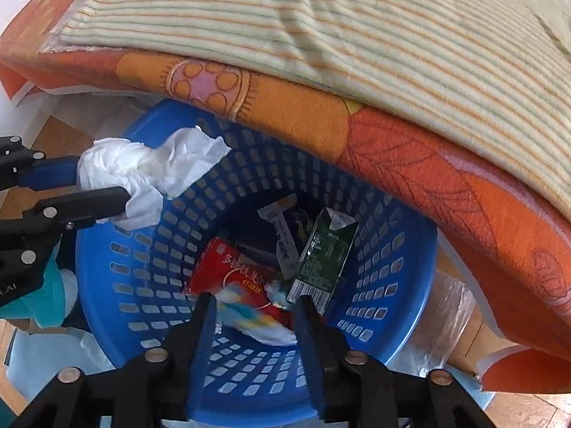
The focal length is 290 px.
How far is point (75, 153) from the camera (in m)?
0.620
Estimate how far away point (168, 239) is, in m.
0.317
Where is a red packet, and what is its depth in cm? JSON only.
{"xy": [225, 268], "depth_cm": 33.8}
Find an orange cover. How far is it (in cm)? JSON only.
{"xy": [462, 197], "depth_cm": 10.1}
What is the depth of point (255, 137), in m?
0.284
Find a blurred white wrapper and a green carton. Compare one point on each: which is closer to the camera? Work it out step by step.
Blurred white wrapper: pixel (253, 321), depth: about 33.8 cm
Green carton: pixel (324, 259), depth: about 29.1 cm
Comparison: 29.1 < 33.8
Answer: green carton
